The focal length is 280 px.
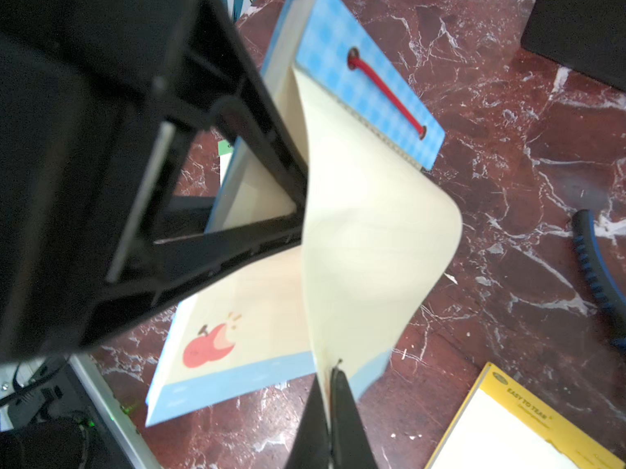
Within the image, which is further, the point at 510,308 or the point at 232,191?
the point at 510,308

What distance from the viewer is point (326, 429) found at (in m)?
0.070

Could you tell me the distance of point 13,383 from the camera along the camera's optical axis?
0.314 meters

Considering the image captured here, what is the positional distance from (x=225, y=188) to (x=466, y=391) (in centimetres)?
25.2

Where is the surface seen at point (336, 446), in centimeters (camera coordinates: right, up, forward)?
(0.6, -4.6, 6.5)

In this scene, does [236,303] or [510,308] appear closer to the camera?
[236,303]

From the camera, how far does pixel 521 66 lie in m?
0.303

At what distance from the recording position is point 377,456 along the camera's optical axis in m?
0.234

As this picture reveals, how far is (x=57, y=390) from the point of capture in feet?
1.059

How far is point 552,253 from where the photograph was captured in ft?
0.788

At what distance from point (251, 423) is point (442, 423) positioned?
0.171m

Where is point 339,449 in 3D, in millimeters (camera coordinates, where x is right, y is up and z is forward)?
(6, -46, 64)

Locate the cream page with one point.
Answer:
(370,240)

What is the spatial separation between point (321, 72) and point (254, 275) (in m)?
0.066

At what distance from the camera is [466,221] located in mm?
269

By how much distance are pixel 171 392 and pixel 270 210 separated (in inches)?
2.77

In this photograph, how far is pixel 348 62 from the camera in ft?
0.270

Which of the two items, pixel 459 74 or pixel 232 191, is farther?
pixel 459 74
